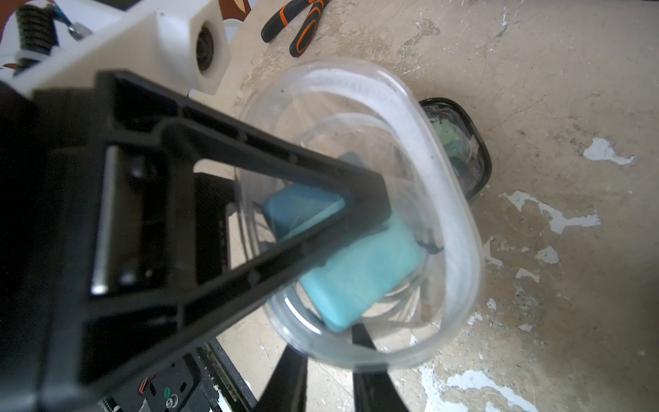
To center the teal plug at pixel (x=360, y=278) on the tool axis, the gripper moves 1 centimetre to the right and 4 centimetres up.
